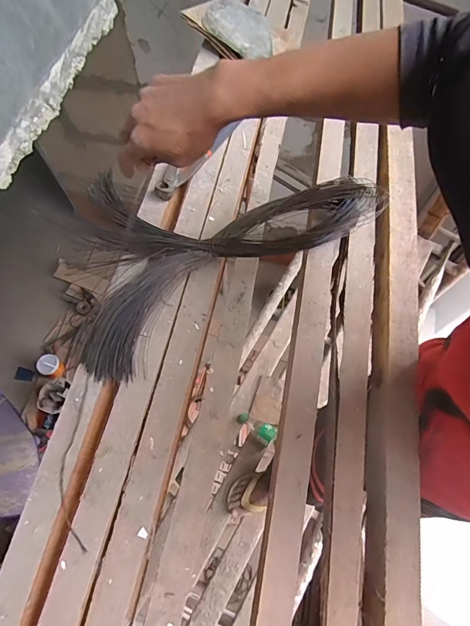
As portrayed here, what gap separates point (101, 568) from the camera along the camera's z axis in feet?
1.310

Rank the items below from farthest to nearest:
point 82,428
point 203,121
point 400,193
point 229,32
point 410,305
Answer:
point 229,32 > point 400,193 > point 410,305 > point 82,428 > point 203,121

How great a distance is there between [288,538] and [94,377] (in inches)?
11.08

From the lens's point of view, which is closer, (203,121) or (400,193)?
(203,121)

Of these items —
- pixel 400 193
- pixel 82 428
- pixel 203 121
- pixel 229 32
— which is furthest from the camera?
pixel 229 32

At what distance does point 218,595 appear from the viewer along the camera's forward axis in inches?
43.68

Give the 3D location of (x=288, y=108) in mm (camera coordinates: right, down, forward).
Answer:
(47, -182, 336)

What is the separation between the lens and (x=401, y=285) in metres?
0.489

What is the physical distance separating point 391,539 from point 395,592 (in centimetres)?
4.6

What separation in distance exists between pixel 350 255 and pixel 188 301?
0.225m

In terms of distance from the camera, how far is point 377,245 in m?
0.548

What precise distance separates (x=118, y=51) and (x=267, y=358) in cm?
187.5

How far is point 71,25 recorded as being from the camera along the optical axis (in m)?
0.658

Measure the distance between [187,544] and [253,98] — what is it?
0.451 m

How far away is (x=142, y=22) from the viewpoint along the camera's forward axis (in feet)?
6.124

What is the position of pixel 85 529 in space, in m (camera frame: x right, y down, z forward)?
(-0.159, 0.229, 0.401)

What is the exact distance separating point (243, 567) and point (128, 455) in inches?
36.51

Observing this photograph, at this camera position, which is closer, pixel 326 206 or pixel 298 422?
pixel 298 422

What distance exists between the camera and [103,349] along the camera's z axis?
461mm

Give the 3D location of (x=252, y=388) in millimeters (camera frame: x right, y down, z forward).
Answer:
(60, 256, 1288)

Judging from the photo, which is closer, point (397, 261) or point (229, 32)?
point (397, 261)

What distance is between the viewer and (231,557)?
3.727 ft

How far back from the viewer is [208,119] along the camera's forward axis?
1.113ft
